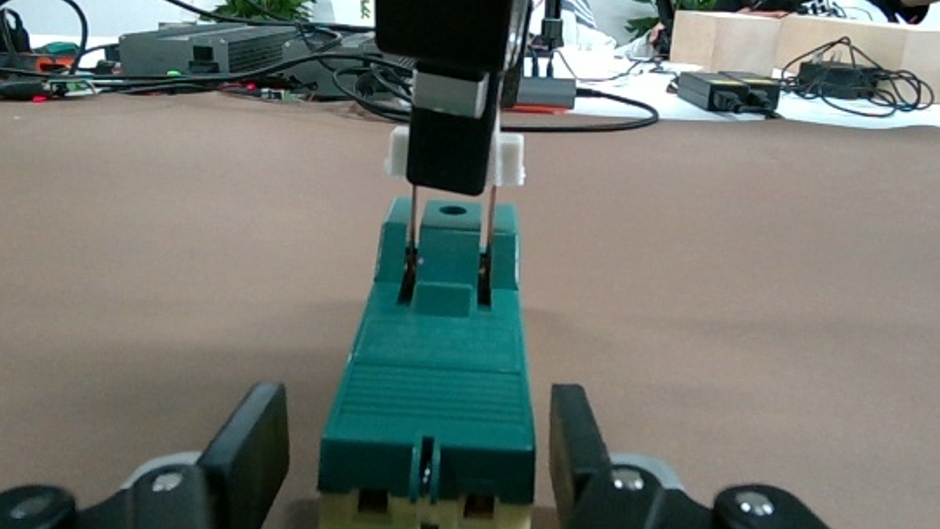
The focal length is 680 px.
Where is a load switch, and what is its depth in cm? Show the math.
Position in the image: (434, 352)
Edge pixels: (342, 378), (530, 383)
Apparent size = √((530 − 342)² + (383 − 378)²) = 188 px
Actual size ≈ 4.2 cm
Distance from the camera = focal length × actual size / apparent size = 680 × 4.2 / 188 = 15.2 cm
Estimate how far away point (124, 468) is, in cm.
16.4
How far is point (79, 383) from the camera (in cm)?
19.7
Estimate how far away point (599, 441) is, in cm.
12.9
